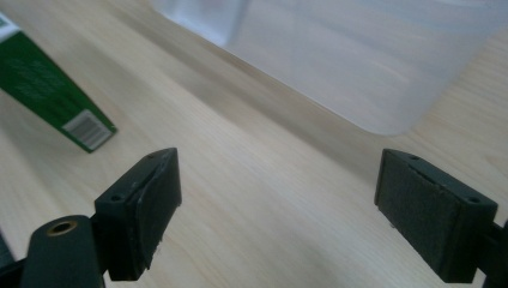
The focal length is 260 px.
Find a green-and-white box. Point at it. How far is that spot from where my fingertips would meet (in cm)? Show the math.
Where the fingertips would meet: at (274, 159), depth ≈ 11.2 cm
Green-and-white box: at (36, 82), depth ≈ 14.8 cm
Forward = object depth - fingertip depth = 14.8 - 11.2 = 3.6 cm
Right of the fingertips ≈ -13.3 cm
Down from the fingertips ≈ -4.2 cm
Straight-line distance = √(forward² + right² + down²) = √(3.6² + (-13.3)² + (-4.2)²) = 14.4 cm
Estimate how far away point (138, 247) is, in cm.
6.6
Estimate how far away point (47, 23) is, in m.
0.294
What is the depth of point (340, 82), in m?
0.217
